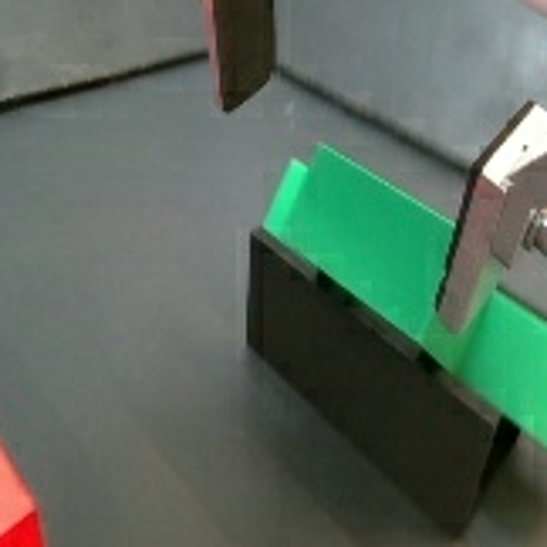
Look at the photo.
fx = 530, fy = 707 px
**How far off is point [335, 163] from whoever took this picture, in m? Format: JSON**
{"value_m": 0.188}

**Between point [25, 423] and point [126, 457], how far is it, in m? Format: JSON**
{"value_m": 0.045}

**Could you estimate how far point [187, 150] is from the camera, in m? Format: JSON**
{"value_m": 0.403}

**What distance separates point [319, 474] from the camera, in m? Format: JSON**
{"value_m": 0.217}

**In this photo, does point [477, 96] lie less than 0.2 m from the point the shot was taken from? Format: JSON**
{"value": false}

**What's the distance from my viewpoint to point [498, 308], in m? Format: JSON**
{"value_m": 0.202}

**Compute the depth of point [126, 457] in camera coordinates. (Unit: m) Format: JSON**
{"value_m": 0.215}

